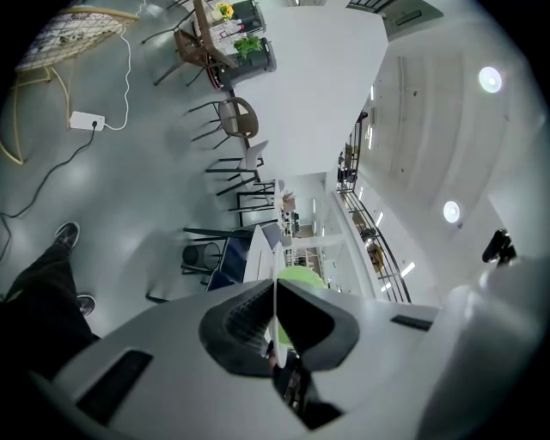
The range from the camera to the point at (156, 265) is 0.7m.
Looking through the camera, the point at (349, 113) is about 2.1m away.
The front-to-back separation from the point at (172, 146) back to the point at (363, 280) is 1.6m.
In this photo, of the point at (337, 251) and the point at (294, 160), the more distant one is the point at (337, 251).
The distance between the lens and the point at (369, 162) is 6.3m.
